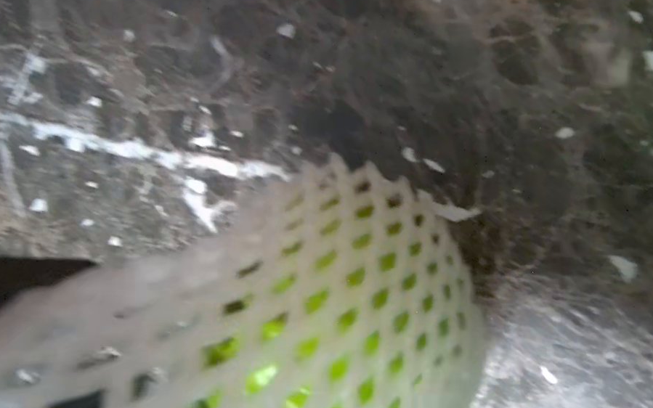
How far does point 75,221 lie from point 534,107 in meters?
0.20

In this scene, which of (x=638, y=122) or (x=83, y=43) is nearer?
(x=638, y=122)

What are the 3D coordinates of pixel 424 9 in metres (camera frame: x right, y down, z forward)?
(0.032, -0.056, 0.154)

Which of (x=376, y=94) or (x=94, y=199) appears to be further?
(x=94, y=199)

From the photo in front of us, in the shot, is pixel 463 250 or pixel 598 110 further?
pixel 463 250

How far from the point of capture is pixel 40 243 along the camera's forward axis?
257 millimetres

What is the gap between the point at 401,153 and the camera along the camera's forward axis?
0.16 metres

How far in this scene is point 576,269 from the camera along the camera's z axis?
134 millimetres

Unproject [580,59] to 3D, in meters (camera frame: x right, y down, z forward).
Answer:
(0.073, -0.039, 0.130)

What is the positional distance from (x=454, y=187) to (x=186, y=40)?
11.5cm

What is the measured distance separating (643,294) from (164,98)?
18.4cm

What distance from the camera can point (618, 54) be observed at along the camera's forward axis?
125 millimetres

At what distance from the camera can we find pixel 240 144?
0.20 m

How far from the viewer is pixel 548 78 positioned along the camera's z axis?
13.5 cm

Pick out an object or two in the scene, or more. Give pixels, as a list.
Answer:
- mesh [295, 396]

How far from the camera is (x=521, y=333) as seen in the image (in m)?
0.14

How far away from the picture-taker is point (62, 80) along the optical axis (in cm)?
23.8

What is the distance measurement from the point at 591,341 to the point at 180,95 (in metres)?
0.17
